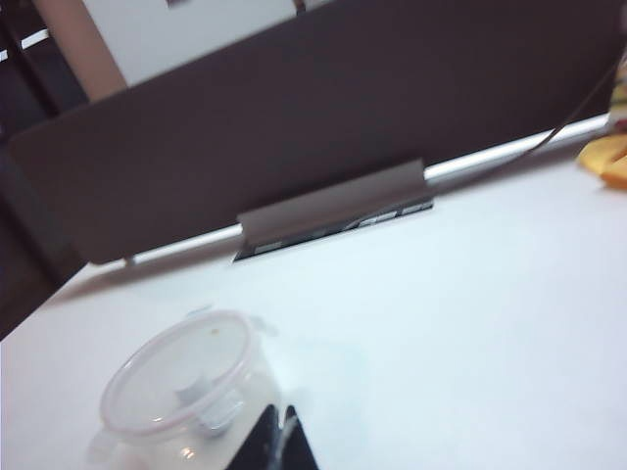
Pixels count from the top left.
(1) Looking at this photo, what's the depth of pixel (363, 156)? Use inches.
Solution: The camera is 31.3 inches from pixel (363, 156).
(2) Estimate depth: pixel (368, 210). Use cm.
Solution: It's 79.4 centimetres away.
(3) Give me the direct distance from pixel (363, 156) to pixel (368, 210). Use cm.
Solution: Best guess: 9.7 centimetres.
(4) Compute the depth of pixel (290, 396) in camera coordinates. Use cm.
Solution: Its depth is about 45.2 centimetres.
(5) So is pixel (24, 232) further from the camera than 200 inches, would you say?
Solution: no
